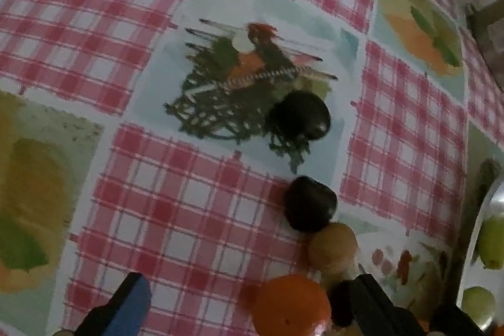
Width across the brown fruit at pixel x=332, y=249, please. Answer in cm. Roughly 2.6 cm
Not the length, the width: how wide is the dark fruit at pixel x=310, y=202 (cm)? Roughly 2.6 cm
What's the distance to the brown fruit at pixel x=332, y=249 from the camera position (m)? Roughly 0.139 m
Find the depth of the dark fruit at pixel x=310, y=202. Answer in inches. Roughly 5.5 in
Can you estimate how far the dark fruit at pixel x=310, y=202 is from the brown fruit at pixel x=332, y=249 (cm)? Roughly 2.5 cm
